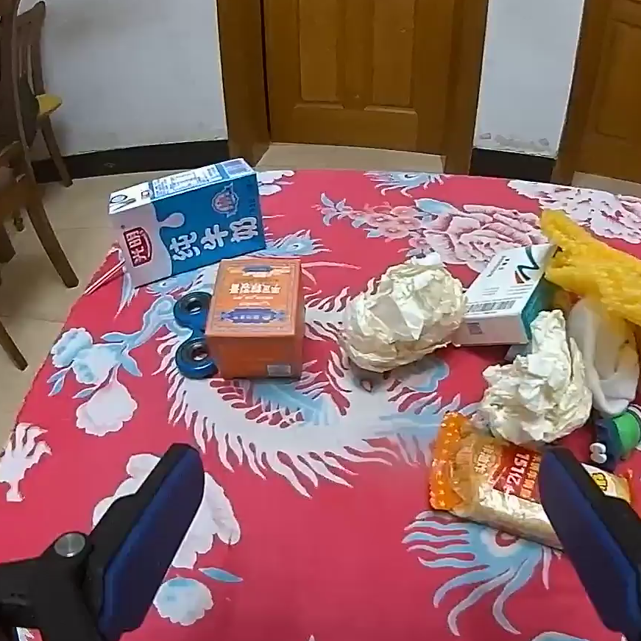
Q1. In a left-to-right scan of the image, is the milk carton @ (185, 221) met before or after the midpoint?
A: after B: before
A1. B: before

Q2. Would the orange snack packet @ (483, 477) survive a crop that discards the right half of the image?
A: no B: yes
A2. A: no

